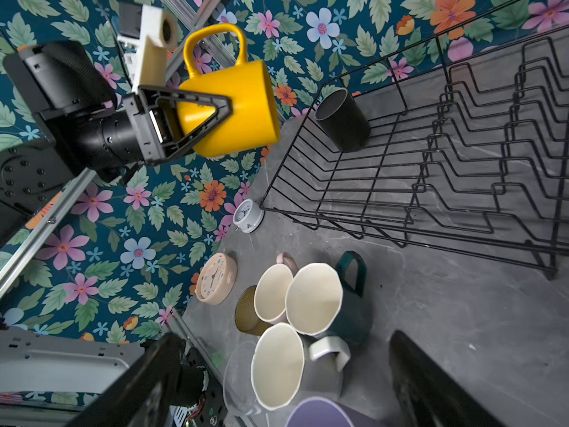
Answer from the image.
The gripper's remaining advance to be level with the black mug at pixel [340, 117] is 0.43 meters.
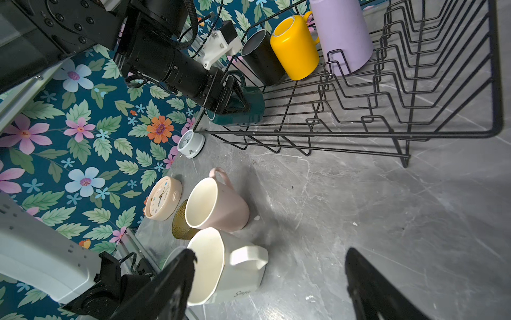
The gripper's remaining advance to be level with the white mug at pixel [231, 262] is 0.08 meters.
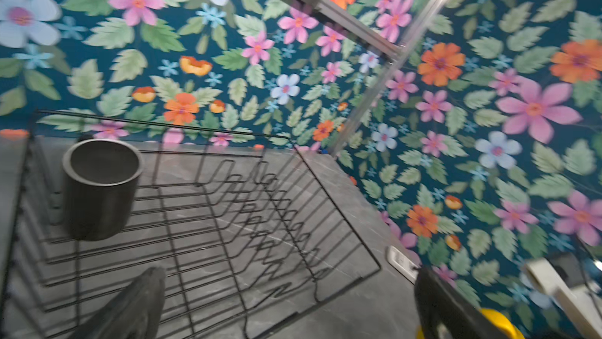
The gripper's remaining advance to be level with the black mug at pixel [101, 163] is 0.21 meters.
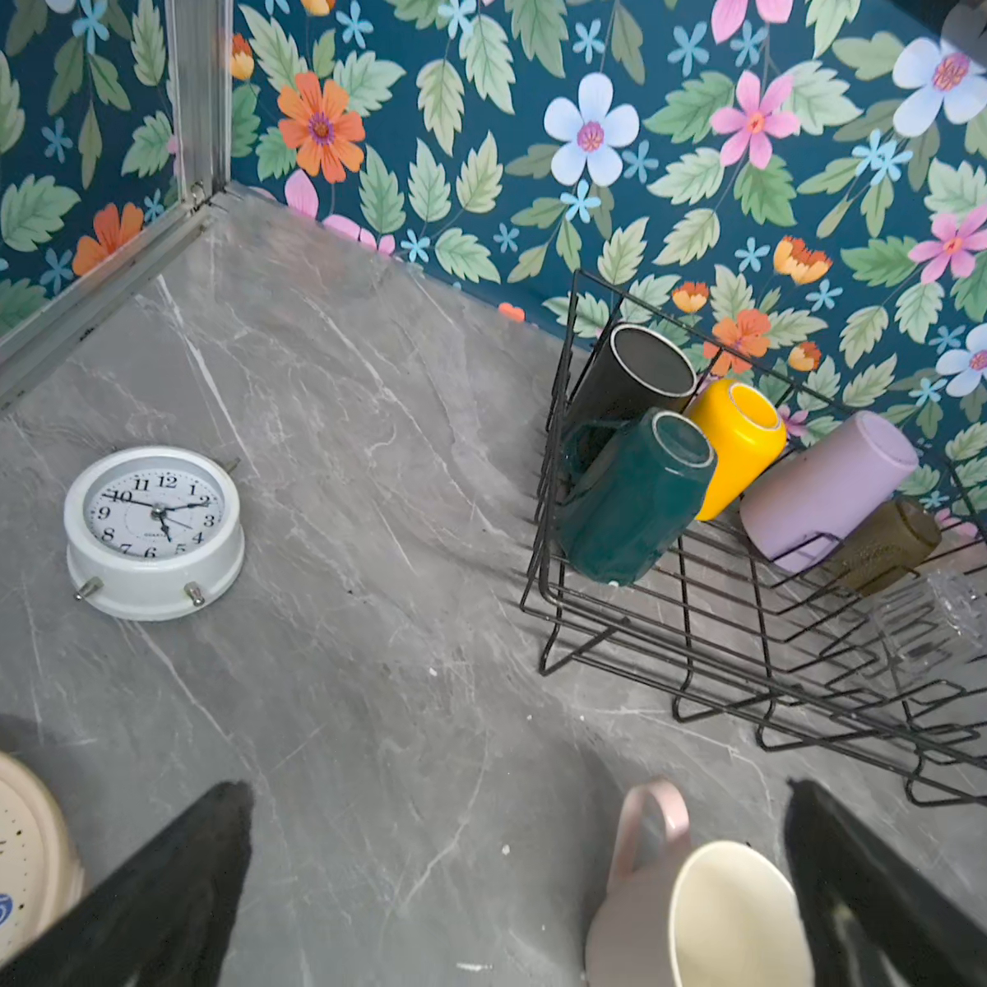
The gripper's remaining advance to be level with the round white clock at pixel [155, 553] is 0.19 meters.
